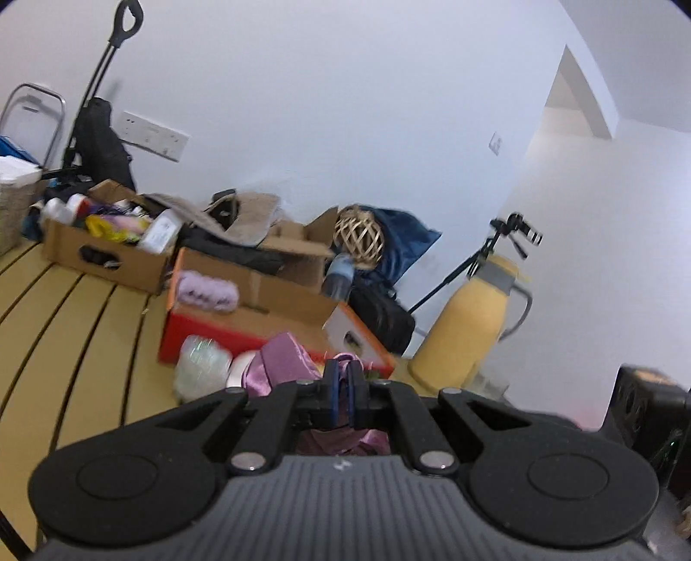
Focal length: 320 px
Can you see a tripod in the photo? Yes, there is a black tripod near the wall.
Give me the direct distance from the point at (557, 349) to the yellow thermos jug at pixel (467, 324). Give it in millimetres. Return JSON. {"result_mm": 1749}
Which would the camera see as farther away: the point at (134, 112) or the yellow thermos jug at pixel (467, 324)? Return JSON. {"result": "point at (134, 112)"}
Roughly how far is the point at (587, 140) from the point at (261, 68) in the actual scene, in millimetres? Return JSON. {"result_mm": 2608}
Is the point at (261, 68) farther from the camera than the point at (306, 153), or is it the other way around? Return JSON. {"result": "point at (306, 153)"}
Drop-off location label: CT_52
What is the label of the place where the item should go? CT_52
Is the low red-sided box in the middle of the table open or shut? Open
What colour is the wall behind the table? White
